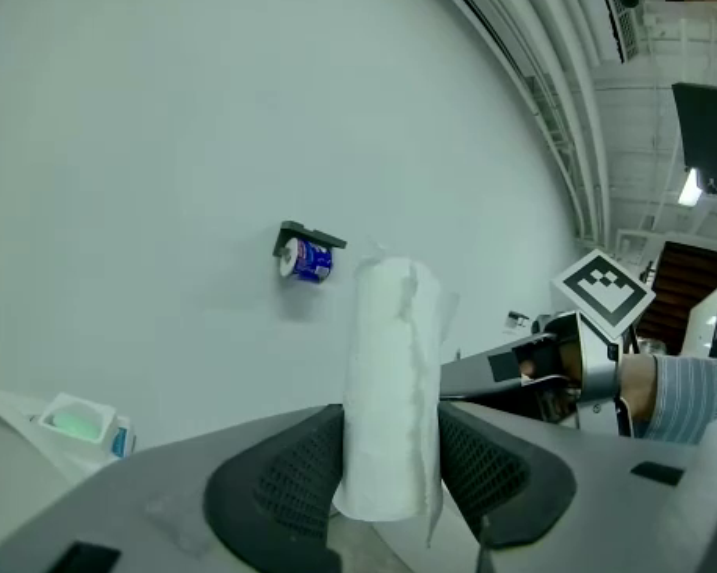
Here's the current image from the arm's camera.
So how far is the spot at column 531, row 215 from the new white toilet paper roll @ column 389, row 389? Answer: 2.067 metres
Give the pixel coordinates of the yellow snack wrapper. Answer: Yellow snack wrapper not visible
